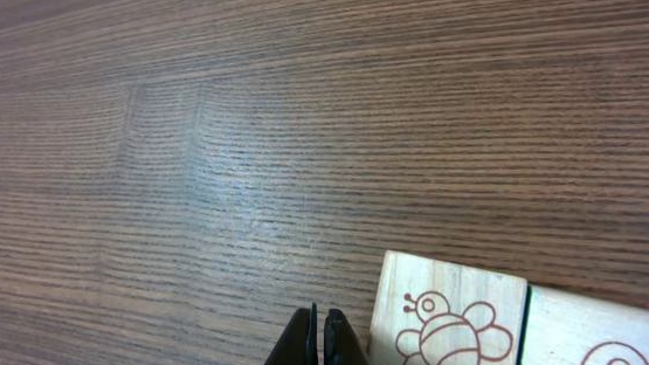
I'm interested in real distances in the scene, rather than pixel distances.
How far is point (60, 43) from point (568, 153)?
0.227 metres

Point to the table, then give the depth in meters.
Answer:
(184, 143), 0.150 meters

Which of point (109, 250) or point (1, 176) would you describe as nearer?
point (109, 250)

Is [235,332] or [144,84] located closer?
[235,332]

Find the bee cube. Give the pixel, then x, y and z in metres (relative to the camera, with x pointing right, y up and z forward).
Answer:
[450,329], at (0.026, -0.030, 0.078)

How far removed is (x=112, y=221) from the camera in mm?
153

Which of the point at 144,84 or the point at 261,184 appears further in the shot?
the point at 144,84

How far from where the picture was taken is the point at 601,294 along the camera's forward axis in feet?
0.318

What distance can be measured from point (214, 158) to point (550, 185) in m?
0.112

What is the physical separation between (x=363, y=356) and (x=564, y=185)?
77 mm

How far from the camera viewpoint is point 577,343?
0.070 m

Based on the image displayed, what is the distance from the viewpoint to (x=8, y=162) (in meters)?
0.183

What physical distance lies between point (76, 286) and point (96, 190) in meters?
0.040

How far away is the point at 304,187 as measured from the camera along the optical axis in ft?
0.425

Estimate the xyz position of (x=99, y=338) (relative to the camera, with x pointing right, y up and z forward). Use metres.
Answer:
(-0.086, -0.060, 0.143)

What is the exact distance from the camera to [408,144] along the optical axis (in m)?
0.121

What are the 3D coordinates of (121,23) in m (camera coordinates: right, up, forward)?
(-0.096, 0.075, 0.178)

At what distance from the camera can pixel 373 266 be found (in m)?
0.117

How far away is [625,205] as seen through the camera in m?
0.100
